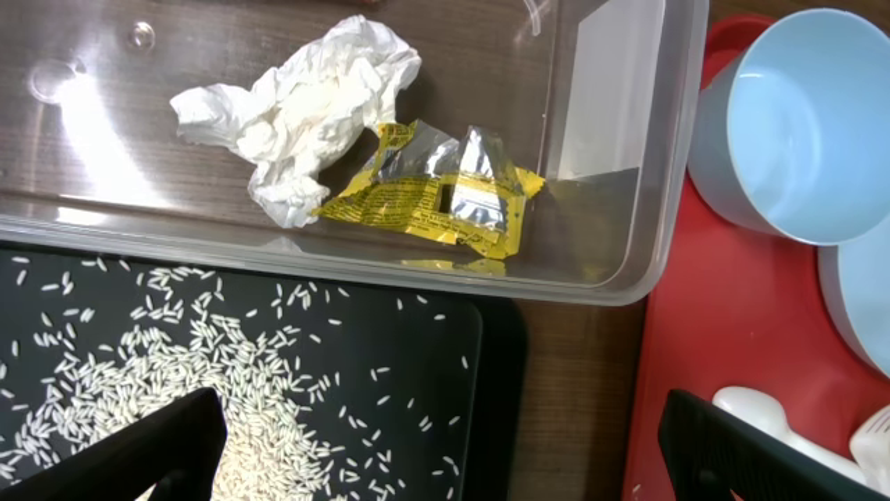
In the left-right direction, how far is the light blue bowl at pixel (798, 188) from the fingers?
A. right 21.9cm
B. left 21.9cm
A. right 21.9cm

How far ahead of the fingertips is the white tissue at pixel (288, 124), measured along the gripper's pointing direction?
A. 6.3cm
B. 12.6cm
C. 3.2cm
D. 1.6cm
B. 12.6cm

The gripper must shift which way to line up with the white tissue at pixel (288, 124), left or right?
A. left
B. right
A. left

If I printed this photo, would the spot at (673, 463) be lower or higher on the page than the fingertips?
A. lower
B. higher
A. lower

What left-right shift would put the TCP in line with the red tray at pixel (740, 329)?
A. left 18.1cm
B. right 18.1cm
B. right 18.1cm

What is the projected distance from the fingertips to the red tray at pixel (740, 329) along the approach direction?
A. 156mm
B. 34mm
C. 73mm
A. 156mm

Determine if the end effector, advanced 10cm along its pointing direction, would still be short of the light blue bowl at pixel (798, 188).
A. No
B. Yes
B. Yes

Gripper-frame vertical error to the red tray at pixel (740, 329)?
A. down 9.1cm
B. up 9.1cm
A. down 9.1cm

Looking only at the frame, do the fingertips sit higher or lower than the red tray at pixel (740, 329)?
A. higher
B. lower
B. lower

